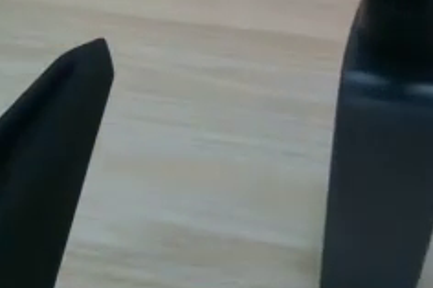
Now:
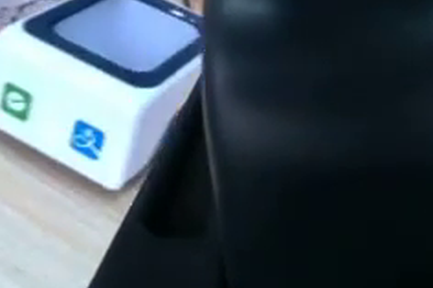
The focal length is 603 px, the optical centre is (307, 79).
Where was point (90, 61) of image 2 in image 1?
out of view
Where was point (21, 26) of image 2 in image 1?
out of view
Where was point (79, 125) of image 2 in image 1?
out of view
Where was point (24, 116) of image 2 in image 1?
out of view
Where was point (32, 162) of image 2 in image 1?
out of view
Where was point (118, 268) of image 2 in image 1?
on the gripper
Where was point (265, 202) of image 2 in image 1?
on the gripper
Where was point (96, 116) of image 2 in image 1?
out of view
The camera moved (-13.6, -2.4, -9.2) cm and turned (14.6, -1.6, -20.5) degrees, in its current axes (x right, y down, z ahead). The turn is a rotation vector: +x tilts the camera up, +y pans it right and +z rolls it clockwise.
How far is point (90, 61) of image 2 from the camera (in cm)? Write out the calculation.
Same point in image 1: out of view, so can't triangulate
Depth ≈ 29.7 cm
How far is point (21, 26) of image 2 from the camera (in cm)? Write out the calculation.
Same point in image 1: out of view, so can't triangulate
Depth ≈ 30.4 cm
